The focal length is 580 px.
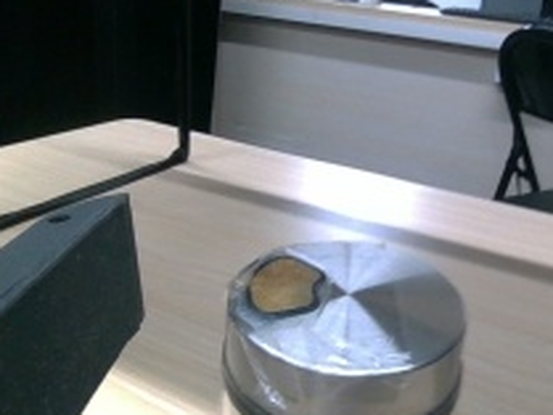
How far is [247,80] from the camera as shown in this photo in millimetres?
1899

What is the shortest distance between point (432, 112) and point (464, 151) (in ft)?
0.476

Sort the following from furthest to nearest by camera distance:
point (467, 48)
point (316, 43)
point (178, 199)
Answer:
point (316, 43), point (467, 48), point (178, 199)

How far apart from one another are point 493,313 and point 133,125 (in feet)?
1.711

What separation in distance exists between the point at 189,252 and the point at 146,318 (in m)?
0.083

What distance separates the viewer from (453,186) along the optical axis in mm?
1625

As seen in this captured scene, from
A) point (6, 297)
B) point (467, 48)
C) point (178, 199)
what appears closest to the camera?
point (6, 297)

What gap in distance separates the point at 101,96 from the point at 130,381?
1.399m

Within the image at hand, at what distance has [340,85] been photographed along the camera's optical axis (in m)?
1.727

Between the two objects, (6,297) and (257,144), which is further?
(257,144)

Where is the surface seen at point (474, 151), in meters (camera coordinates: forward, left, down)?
(1.558, -0.560, -0.156)

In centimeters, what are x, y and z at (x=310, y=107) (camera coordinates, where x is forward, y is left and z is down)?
(180.7, -11.3, -31.7)

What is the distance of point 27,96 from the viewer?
139.5 centimetres

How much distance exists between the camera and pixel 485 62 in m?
1.468

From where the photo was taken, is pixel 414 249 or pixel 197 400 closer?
pixel 197 400

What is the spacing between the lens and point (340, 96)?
1.738m

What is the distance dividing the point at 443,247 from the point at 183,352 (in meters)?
0.216

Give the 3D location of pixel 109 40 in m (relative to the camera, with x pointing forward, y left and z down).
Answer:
(1.572, 0.431, -0.441)

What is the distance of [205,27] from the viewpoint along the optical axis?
157.4cm

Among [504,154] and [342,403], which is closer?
[342,403]

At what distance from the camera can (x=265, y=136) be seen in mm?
1930

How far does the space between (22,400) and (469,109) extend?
62.75 inches

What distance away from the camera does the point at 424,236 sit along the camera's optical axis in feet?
1.484
